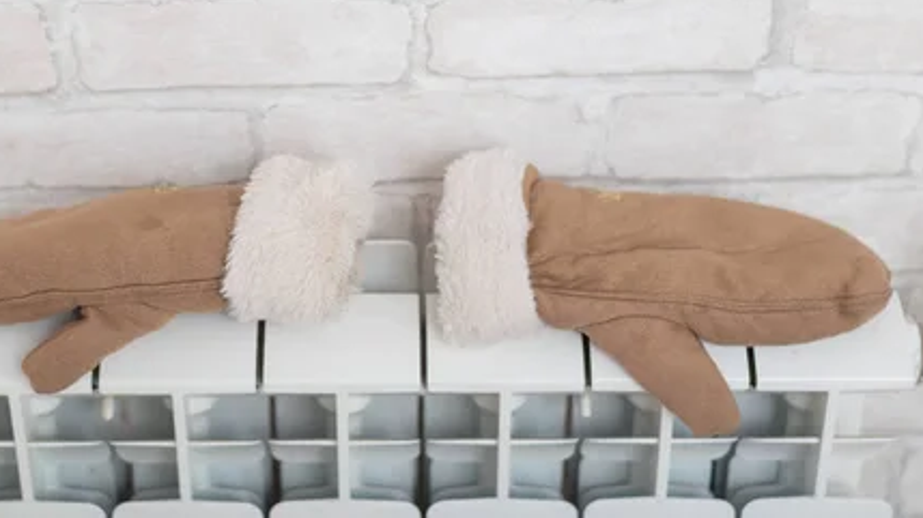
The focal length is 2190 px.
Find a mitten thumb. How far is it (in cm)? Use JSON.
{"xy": [672, 370], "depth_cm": 113.0}
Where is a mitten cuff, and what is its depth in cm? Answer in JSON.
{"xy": [485, 250], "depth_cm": 113.7}
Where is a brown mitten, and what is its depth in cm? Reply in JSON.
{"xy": [145, 261], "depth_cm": 113.4}
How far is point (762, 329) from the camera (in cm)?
112.9
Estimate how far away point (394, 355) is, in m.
1.152
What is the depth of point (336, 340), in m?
1.159
